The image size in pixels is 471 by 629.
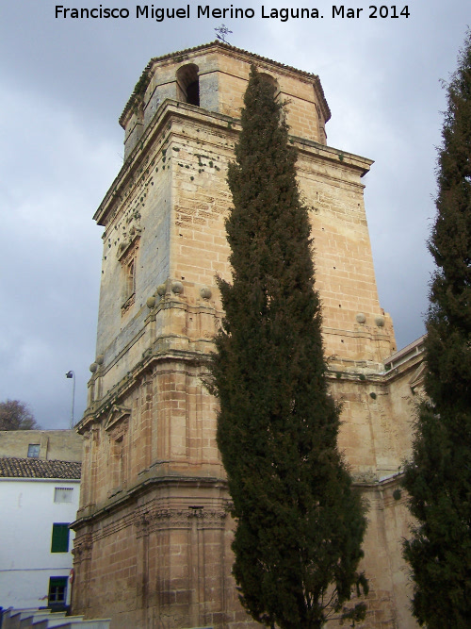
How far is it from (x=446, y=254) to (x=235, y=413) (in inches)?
140

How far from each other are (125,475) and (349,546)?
7090mm

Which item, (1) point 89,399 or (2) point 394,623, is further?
(1) point 89,399

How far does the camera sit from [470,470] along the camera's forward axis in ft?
23.9

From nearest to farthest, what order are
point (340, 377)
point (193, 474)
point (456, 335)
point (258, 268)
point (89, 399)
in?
point (456, 335) → point (258, 268) → point (193, 474) → point (340, 377) → point (89, 399)

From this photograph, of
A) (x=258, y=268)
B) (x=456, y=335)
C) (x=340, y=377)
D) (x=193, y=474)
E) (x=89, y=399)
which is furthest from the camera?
(x=89, y=399)

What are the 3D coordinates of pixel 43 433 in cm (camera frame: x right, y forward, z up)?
(-958, 3206, -593)

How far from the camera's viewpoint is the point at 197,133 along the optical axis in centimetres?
1636

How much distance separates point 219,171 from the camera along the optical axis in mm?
16203

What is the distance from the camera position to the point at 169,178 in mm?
15578

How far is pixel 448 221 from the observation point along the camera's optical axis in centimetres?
862

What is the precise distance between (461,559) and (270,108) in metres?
8.22

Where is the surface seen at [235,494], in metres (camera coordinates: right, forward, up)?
(0.01, 8.45, -2.37)

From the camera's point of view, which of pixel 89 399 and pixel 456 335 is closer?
pixel 456 335

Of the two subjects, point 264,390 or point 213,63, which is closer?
point 264,390

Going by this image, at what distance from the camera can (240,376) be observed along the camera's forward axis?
895cm

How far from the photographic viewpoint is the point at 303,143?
1748cm

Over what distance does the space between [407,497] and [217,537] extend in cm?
405

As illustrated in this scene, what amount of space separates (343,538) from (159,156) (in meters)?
11.4

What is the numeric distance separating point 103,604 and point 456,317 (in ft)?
33.2

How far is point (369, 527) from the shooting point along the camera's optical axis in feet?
44.1

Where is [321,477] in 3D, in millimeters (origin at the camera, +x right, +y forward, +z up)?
(1114, 8289, -2106)

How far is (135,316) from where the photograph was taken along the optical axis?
51.3ft
